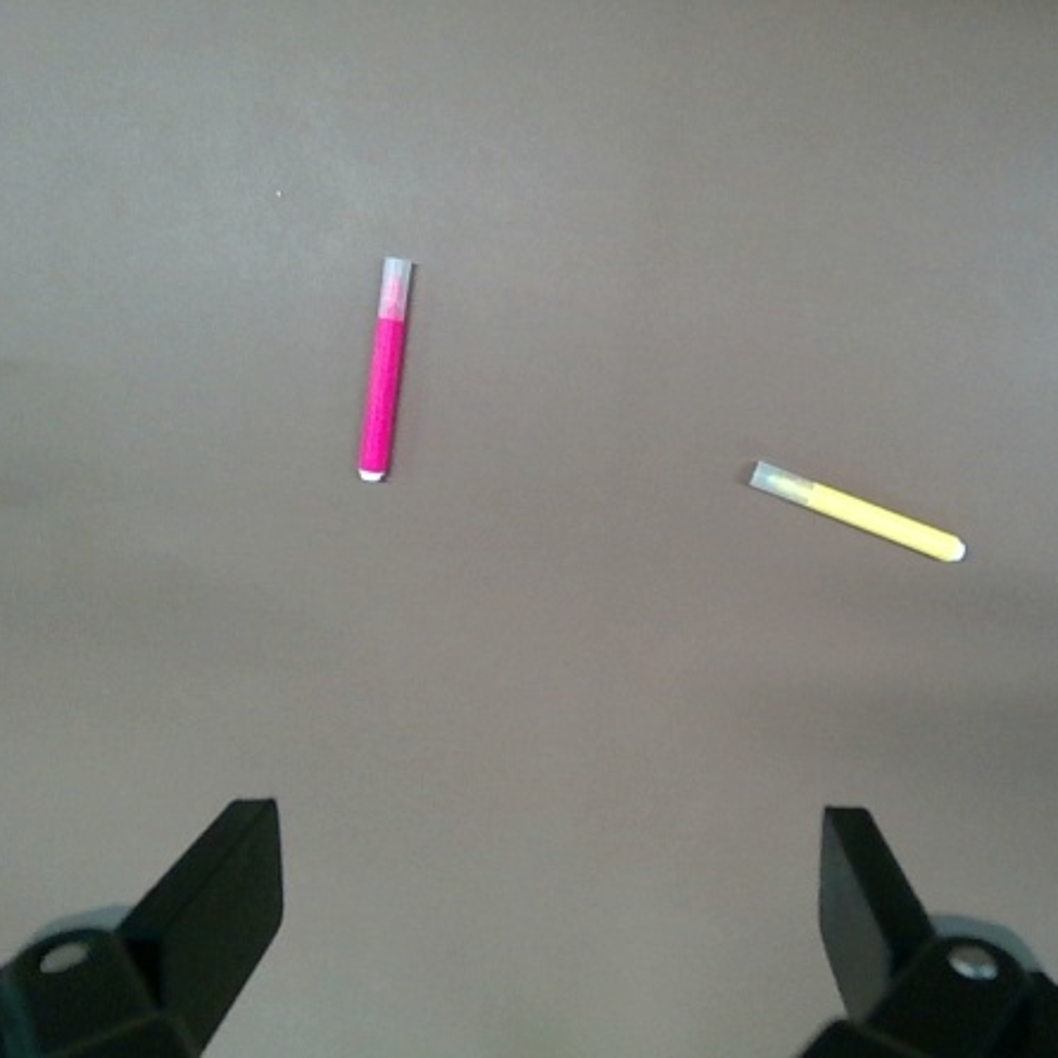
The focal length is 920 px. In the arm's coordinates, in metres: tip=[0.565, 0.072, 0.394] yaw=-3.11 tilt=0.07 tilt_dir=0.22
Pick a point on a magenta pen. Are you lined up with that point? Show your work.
Magenta pen: pixel (383, 369)
Where the gripper would land: (646, 503)
Offset right in the image ≈ -0.154 m
Offset up in the image ≈ 0.083 m
Image right, in the arm's axes = (cos(yaw), sin(yaw)) = (cos(-3.11), sin(-3.11)) = (-1.000, -0.032)
Image up, in the arm's axes = (-sin(yaw), cos(yaw)) = (0.032, -1.000)
Move = offset right × image right + offset up × image up = -0.154 × (-1.000, -0.032) + 0.083 × (0.032, -1.000) = (0.157, -0.078) m
Goal = tip + move = (0.565, 0.072) + (0.157, -0.078) = (0.722, -0.006) m
Distance to move = √(0.157² + (-0.078)²) = 0.175 m
Lined up (within 0.02 m)? 0.175 ≥ 0.02, so no
